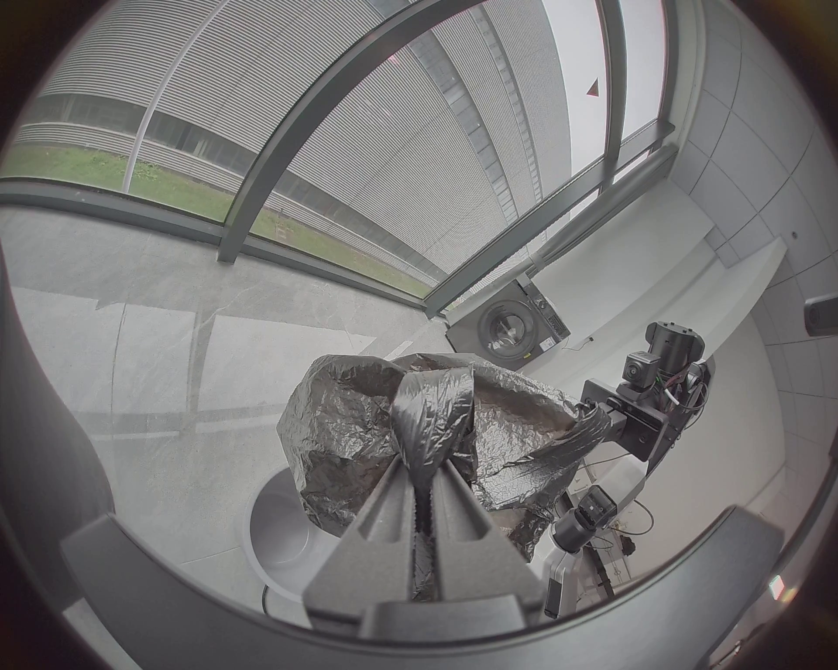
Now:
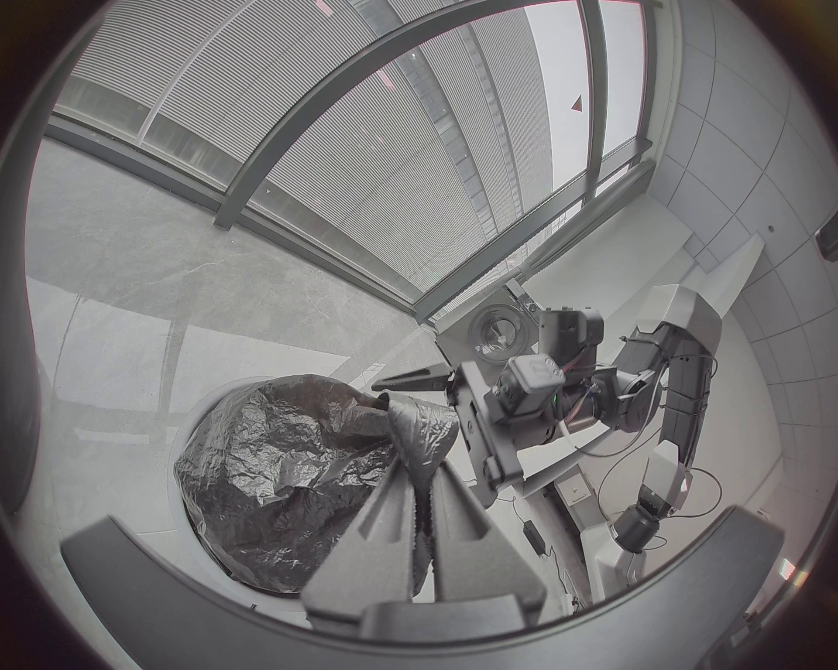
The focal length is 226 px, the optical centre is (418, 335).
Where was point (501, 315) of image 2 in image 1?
[510, 310]
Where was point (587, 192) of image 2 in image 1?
[604, 181]
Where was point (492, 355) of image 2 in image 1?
[501, 350]
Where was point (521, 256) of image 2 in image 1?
[537, 245]
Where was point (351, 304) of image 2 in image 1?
[359, 312]
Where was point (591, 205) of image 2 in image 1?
[608, 192]
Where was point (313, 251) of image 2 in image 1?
[319, 265]
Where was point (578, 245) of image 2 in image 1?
[593, 234]
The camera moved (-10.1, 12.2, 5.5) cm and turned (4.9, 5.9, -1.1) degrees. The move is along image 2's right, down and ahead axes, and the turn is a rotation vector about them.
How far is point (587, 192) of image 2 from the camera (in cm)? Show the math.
Match in image 1: (604, 181)
Lens distortion: too large to triangulate
Depth ≈ 143.3 cm
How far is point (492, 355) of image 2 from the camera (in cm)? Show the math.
Match in image 1: (501, 350)
Lens distortion: small
Without the rotation = (501, 350) rotated by (-4.9, -5.9, 1.1) degrees = (476, 370)
Parallax in x = 476 - 492 = -16 px
Pixels from centre = 476 - 418 = 58 px
Depth = (focal length * move right - pixels from centre * move ahead) / parallax = (226 * (-10.1) - 58 * 5.5) / (-16) = (-2282.6 - 319) / (-16) = -2601.6 / (-16) = 162.6 cm
